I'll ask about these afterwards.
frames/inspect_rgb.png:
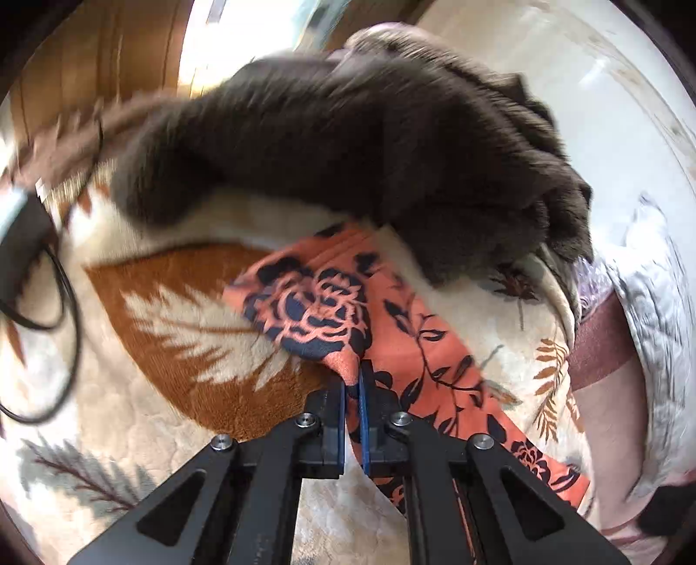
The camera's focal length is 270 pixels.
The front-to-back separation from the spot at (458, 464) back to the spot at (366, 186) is 0.111 m.
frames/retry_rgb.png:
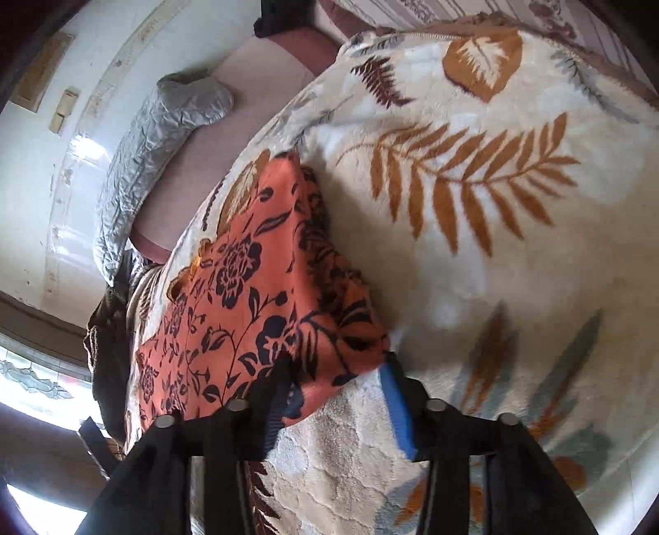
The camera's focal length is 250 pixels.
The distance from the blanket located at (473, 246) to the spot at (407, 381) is 0.077 m.
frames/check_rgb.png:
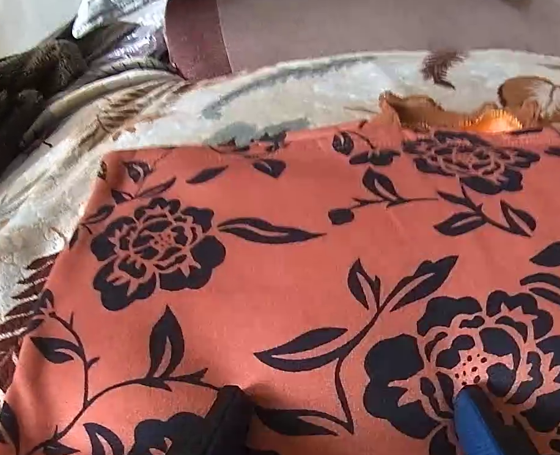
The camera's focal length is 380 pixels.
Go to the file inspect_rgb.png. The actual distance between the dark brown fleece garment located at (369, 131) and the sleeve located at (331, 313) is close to 0.108 m.
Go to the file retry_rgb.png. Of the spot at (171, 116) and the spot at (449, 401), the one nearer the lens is the spot at (449, 401).
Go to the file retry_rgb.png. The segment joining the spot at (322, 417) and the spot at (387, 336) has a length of 0.068 m.
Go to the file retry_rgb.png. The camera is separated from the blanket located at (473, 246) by 0.116 m.
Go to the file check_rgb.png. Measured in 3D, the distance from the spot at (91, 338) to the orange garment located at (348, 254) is 0.113 m.
